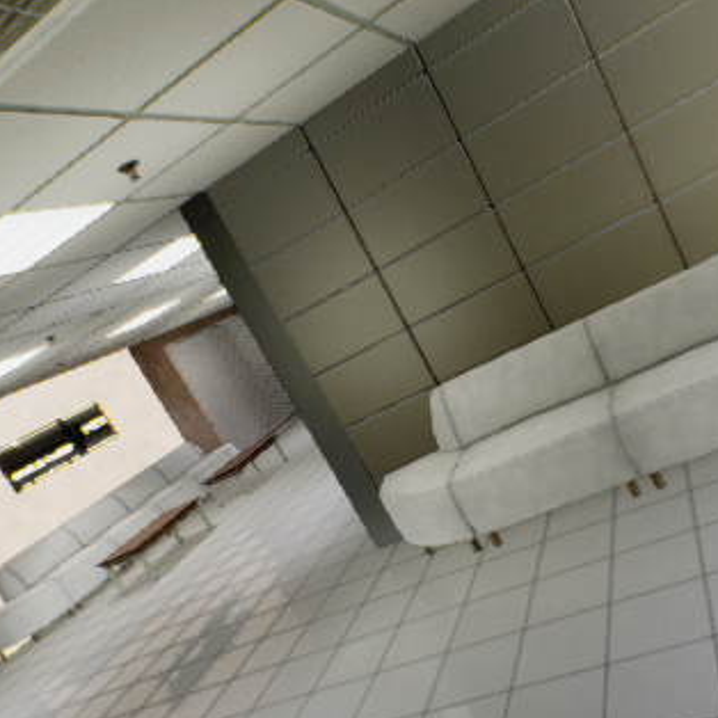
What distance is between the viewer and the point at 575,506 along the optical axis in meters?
5.01

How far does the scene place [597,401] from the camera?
4878 millimetres

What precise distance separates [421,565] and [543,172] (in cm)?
300

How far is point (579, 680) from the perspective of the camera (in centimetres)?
318

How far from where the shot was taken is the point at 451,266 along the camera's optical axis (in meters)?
5.51

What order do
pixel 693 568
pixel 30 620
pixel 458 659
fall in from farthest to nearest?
pixel 30 620 > pixel 458 659 > pixel 693 568

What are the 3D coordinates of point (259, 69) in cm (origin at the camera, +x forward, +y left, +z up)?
(412, 50, 150)

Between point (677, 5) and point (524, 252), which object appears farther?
point (524, 252)

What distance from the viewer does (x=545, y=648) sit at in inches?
140

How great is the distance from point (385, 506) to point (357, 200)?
234 cm

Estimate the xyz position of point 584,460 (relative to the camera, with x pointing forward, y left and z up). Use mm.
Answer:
(4638, -1487, -679)

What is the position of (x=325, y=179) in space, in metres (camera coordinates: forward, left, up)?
(5.68, 0.22, 1.31)

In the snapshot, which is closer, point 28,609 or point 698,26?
point 698,26

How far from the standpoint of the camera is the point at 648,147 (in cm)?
486

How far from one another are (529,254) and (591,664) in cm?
299

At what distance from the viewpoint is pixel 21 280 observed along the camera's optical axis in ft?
18.8

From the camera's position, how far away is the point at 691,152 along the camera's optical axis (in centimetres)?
478

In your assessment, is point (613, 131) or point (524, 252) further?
point (524, 252)

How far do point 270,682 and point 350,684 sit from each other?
884 mm

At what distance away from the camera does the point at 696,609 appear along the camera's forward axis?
10.5ft

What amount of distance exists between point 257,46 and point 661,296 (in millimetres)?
2988

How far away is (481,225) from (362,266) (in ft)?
3.19

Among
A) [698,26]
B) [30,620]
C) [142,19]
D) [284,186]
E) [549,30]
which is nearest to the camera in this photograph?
[142,19]
